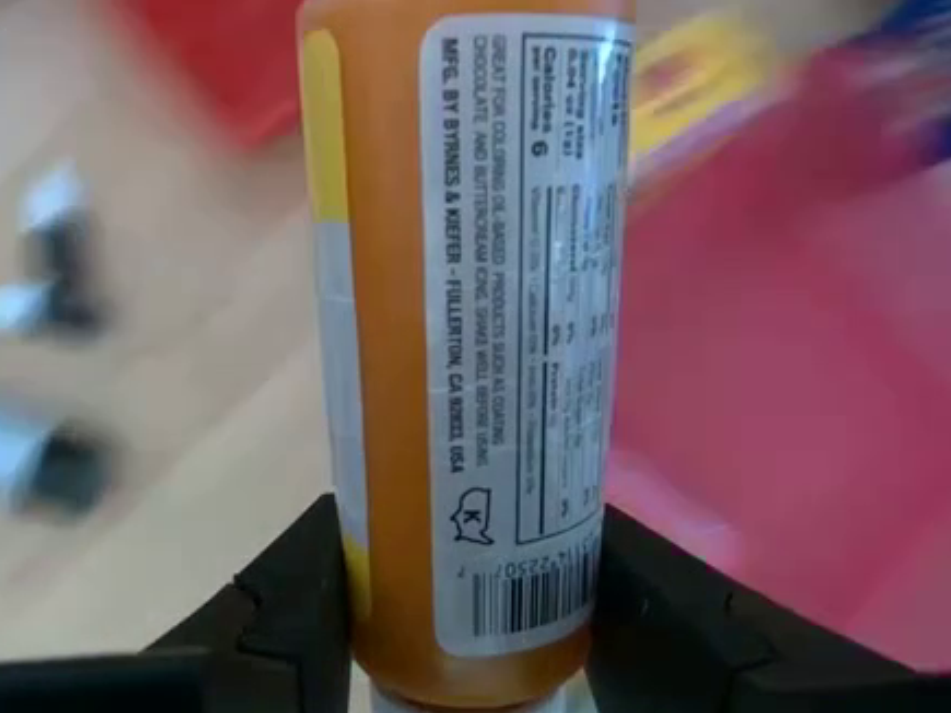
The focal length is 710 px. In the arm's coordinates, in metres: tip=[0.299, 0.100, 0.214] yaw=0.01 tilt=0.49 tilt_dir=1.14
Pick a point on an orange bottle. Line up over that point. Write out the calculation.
Orange bottle: at (471, 281)
Going straight down, the gripper lands at: (462, 520)
Offset right in the picture ≈ -0.014 m
Offset up in the picture ≈ 0.025 m
Picture right, in the arm's axes = (cos(yaw), sin(yaw)) = (cos(0.01), sin(0.01)) = (1.000, 0.010)
Picture up, in the arm's axes = (-sin(yaw), cos(yaw)) = (-0.010, 1.000)
Move = offset right · picture right + offset up · picture up = -0.014 · (1.000, 0.010) + 0.025 · (-0.010, 1.000) = (-0.014, 0.025) m
Goal = tip + move = (0.299, 0.100) + (-0.014, 0.025) = (0.285, 0.125) m
Length of the move = √((-0.014)² + 0.025²) = 0.029 m
Already lined up (within 0.02 m)? 0.029 ≥ 0.02, so no
